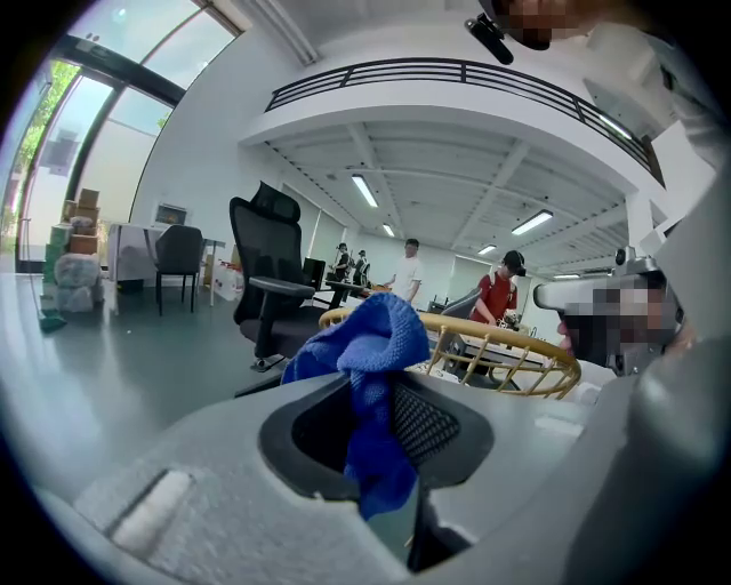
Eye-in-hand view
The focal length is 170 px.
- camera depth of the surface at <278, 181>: 2.87 meters
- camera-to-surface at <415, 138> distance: 1.76 meters
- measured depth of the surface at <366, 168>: 2.63 meters
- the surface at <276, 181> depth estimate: 2.85 meters
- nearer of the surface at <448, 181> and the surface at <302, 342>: the surface at <302, 342>
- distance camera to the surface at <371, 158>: 2.21 meters
